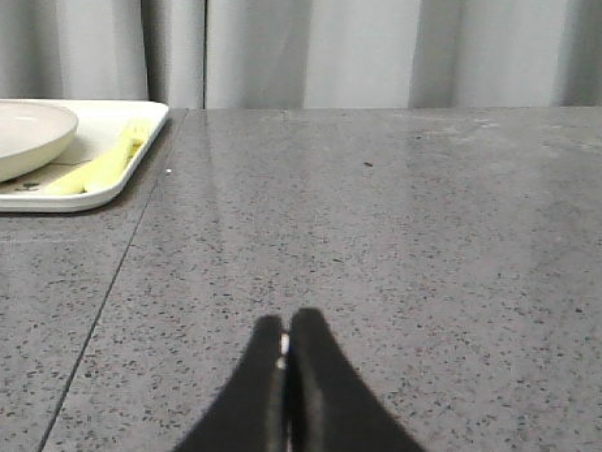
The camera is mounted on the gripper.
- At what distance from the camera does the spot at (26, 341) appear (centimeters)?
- Depth: 29.5 centimeters.
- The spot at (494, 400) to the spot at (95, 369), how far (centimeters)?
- It comes to 16.7 centimeters.
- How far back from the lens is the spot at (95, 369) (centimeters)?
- Roughly 27.9 centimeters from the viewpoint.
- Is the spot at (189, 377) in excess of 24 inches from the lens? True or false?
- false
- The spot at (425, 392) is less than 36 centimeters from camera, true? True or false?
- true
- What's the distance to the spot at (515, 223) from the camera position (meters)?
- Roughly 0.428 meters.
